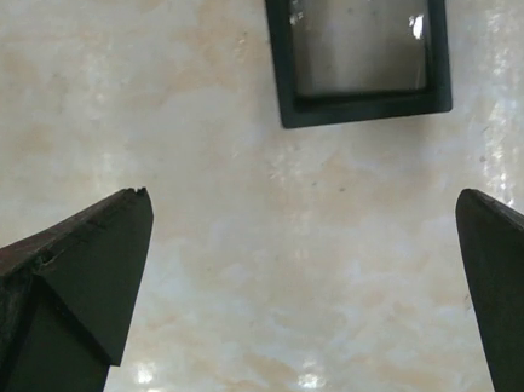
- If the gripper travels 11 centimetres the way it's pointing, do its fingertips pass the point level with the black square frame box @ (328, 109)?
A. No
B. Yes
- B
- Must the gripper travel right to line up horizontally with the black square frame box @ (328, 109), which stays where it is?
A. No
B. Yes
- B
